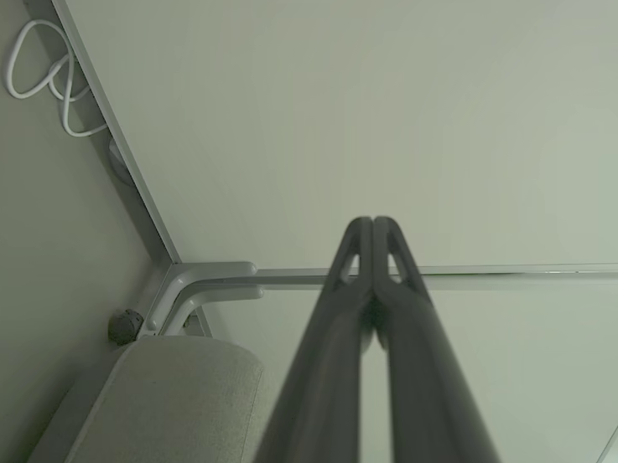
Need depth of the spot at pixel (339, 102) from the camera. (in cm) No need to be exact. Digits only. 66
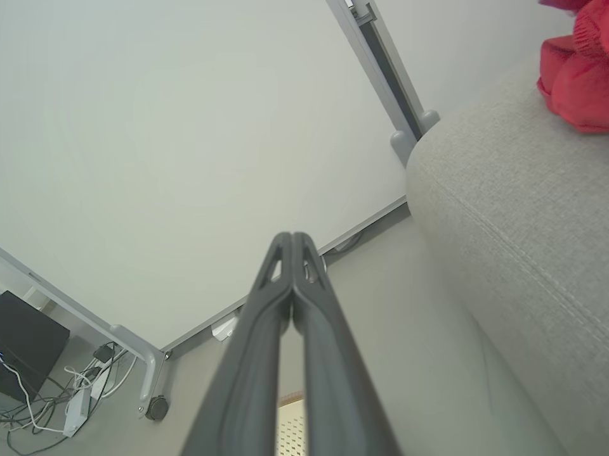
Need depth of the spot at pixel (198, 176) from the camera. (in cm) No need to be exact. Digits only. 72
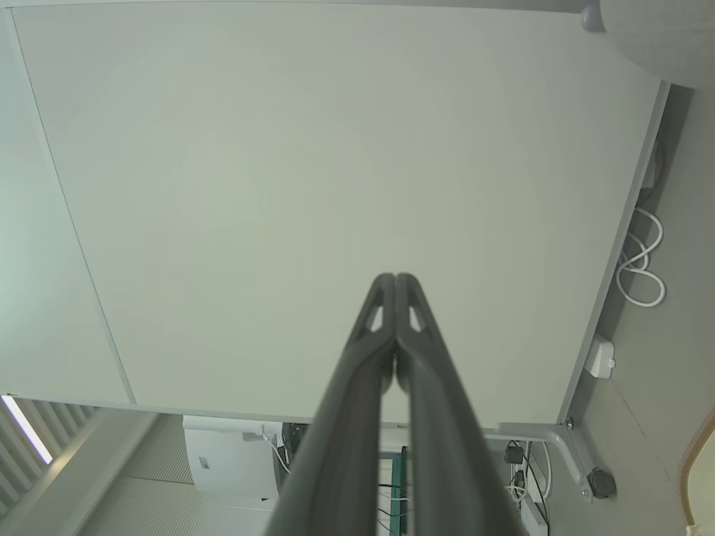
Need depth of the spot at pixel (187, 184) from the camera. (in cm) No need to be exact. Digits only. 76
